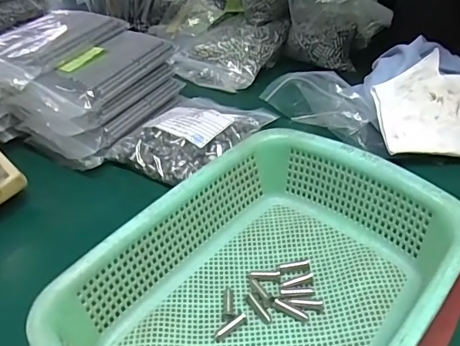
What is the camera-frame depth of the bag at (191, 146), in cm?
58.1
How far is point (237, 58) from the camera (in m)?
0.698
